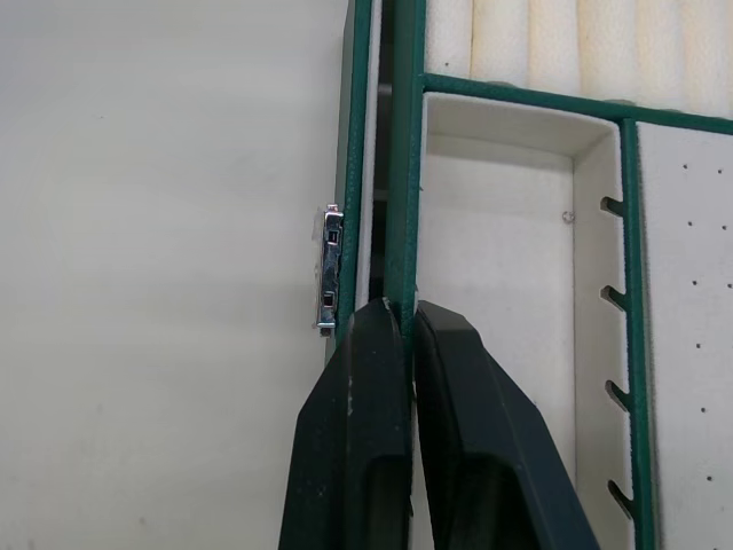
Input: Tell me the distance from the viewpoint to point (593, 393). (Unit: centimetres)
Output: 11.1 centimetres
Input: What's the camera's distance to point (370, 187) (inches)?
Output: 4.1 inches
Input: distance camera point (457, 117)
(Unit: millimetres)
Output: 112 millimetres
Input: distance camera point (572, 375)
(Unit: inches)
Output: 4.7 inches
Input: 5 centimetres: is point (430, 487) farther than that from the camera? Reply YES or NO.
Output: YES
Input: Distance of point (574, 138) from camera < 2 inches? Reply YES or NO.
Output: NO
